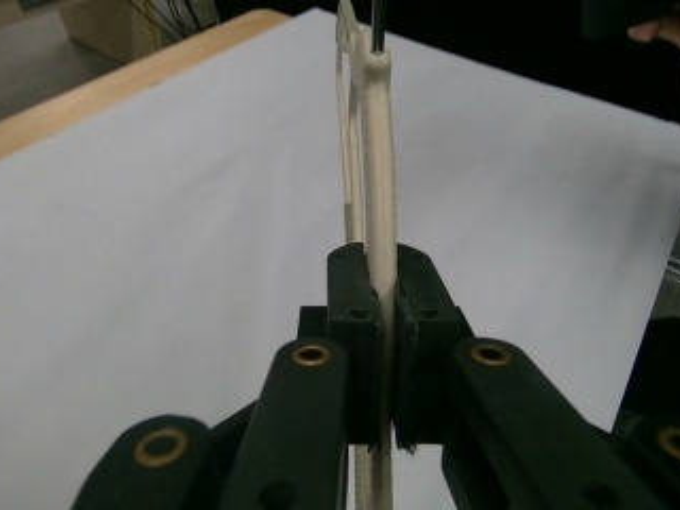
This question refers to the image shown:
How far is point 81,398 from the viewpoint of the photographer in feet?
0.841

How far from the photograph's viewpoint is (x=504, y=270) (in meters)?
0.335

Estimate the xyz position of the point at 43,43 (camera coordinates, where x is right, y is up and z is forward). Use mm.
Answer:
(-1179, 842, 1789)

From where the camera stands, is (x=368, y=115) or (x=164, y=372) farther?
(x=164, y=372)

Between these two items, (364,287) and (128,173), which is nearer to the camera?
(364,287)

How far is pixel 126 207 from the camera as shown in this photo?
1.182 feet

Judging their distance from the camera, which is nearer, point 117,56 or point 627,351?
point 627,351

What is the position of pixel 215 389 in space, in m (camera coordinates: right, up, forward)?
(-0.072, -0.078, 0.264)

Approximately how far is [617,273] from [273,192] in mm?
267

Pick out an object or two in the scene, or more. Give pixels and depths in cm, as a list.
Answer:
- thin bar (379, 160): 8.9 cm

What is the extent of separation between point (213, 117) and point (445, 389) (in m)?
0.426

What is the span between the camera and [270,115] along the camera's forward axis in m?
0.454

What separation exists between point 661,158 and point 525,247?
0.198 meters

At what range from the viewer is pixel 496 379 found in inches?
2.64

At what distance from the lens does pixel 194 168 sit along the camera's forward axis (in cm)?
39.5

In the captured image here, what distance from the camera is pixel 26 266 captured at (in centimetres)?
31.6

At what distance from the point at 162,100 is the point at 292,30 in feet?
0.695

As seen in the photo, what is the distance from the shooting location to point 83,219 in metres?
0.350
